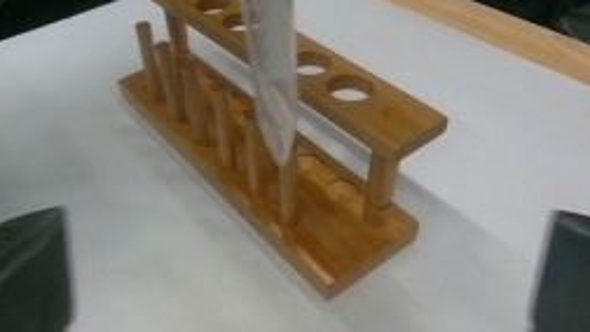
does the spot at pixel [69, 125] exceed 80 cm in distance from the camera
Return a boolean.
False
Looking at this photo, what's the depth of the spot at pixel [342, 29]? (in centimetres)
47.6
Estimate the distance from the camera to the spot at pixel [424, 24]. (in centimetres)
48.0
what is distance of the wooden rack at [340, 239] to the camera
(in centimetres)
27.5
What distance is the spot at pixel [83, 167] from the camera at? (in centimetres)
33.7
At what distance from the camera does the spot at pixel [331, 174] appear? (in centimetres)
31.1
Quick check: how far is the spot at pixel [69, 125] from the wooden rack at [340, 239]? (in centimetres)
22.8
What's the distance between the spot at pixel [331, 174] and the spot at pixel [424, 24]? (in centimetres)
23.4
